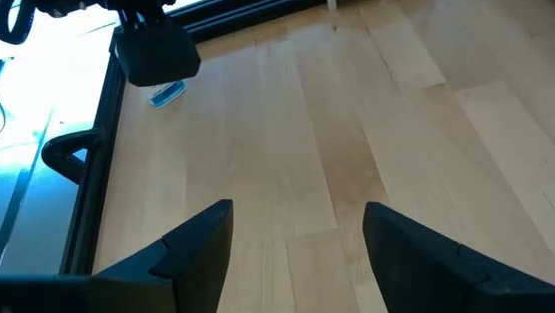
From the viewpoint of this photo, the point at [38, 84] is two thousand one hundred thirty-one millimetres away.
The distance separating the point at [218, 285] and the point at [442, 121] is roughly two hundred eighty-six millimetres.
The point at [218, 285] has a depth from the camera of eighty-six millimetres.
Between the point at [404, 108] and the point at [167, 38], the greater distance from the camera belongs to the point at [404, 108].
The distance from the camera to the point at [541, 131] is two hundred seventy-eight millimetres.
